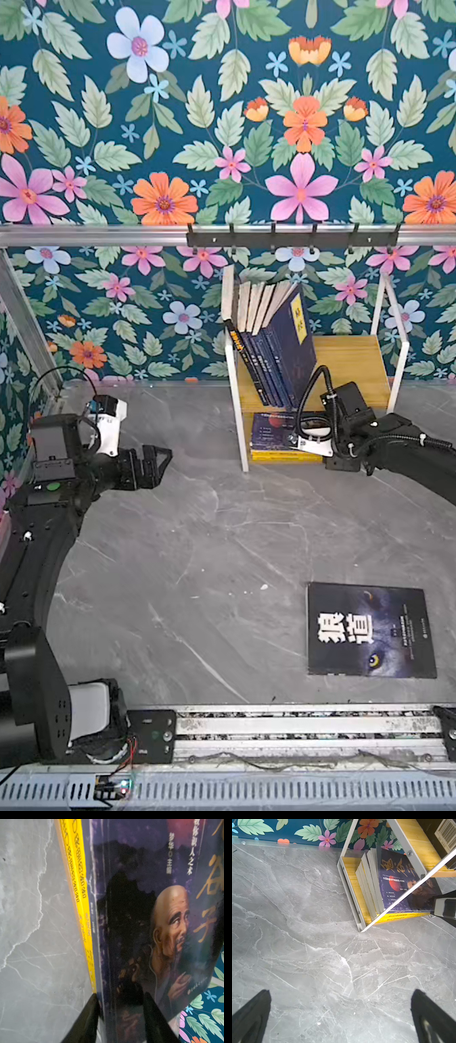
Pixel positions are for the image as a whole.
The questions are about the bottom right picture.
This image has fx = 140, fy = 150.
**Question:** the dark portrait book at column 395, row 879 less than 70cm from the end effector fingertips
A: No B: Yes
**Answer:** B

